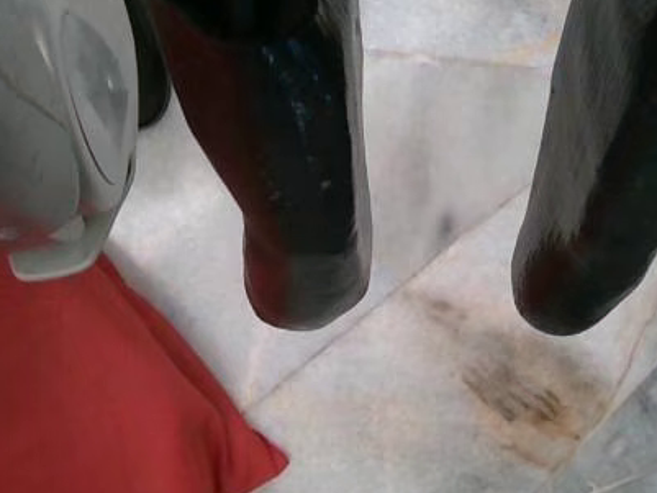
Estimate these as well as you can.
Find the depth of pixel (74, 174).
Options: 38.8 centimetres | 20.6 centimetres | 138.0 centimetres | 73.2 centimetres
20.6 centimetres

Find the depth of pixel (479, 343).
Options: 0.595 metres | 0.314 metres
0.595 metres

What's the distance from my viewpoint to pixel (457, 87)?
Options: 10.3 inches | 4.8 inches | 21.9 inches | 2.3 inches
21.9 inches

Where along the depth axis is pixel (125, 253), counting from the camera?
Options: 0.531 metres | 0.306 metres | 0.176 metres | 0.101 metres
0.531 metres

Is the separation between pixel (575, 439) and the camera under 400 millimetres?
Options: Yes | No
No

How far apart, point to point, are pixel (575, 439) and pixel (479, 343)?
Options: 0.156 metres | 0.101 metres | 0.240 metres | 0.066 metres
0.156 metres

